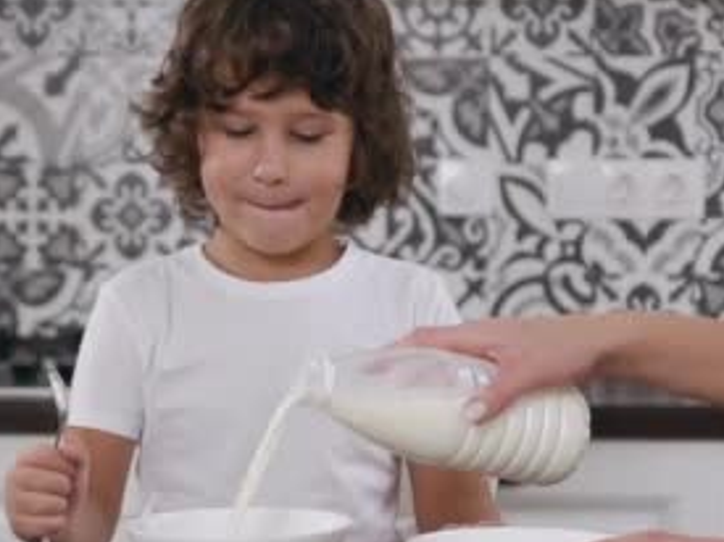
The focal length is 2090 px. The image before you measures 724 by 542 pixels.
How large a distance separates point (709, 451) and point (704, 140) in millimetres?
681

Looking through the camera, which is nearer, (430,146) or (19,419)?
(19,419)

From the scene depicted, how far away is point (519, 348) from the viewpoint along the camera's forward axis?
145cm

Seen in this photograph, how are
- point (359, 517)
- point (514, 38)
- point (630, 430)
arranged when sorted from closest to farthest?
point (359, 517) → point (630, 430) → point (514, 38)

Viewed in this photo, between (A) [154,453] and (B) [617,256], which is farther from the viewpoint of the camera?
(B) [617,256]

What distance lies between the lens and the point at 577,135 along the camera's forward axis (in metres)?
3.08

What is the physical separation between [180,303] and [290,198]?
0.18 metres

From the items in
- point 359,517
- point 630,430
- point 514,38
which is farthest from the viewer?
point 514,38

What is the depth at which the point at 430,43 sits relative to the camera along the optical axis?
307cm

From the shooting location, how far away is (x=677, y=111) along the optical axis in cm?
309

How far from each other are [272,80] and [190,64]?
0.09 meters

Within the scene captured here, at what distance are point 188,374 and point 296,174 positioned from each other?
0.23 metres

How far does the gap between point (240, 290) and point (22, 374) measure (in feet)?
2.43

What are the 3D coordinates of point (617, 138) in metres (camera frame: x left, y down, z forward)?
(-0.38, -0.20, 3.09)

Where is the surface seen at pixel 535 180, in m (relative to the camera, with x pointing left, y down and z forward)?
(-0.26, -0.13, 3.09)

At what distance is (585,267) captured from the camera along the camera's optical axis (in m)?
3.09

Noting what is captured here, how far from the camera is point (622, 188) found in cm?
308

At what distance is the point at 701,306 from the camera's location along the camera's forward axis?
10.2 ft

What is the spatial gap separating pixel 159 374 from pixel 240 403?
85 mm

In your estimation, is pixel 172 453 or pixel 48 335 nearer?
pixel 172 453

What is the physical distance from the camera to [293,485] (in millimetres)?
1962

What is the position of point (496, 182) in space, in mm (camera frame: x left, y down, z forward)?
(-198, -130, 3089)

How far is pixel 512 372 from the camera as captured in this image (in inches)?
56.2
